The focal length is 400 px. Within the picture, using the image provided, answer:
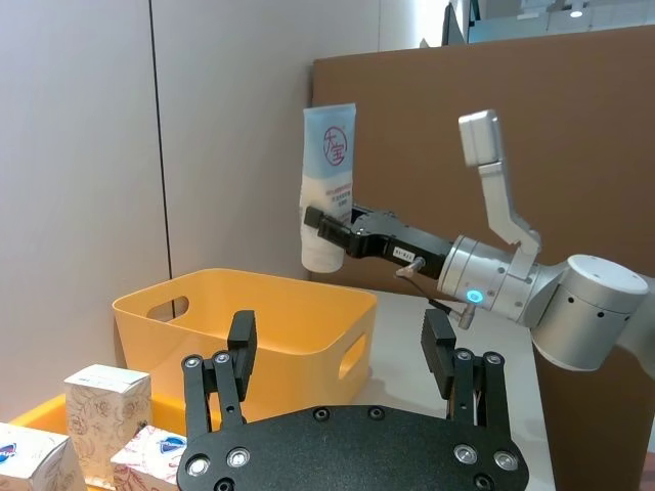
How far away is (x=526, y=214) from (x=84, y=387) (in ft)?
2.454

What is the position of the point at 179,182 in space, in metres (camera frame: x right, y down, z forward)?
(-0.212, -0.093, 0.581)

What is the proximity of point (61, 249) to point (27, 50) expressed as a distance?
19.6 cm

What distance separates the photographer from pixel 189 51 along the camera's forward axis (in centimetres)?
57.1

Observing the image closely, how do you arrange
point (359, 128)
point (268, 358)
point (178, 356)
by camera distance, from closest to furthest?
point (268, 358) < point (178, 356) < point (359, 128)

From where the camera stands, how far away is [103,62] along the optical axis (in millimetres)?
453

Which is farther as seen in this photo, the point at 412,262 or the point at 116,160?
the point at 116,160

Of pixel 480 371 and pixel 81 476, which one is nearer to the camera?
pixel 480 371

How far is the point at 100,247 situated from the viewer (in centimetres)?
47.2

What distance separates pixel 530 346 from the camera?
0.674 m

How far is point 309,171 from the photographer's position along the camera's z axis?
391 millimetres

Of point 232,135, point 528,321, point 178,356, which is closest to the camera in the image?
point 528,321

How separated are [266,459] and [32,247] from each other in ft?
1.311

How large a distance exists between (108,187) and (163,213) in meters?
0.092

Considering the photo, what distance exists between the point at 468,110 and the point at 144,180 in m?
0.593

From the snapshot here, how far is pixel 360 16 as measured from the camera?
1.136 m

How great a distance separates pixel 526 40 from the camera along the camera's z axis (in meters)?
0.705

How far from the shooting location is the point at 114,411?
33.7 cm

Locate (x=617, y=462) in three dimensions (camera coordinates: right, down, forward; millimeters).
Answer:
(551, 408, 755)

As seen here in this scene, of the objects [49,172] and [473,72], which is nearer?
[49,172]

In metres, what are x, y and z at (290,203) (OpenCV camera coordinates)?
(-0.080, -0.097, 0.889)

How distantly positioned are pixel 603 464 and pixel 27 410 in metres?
0.947

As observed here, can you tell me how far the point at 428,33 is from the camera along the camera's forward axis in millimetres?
1844
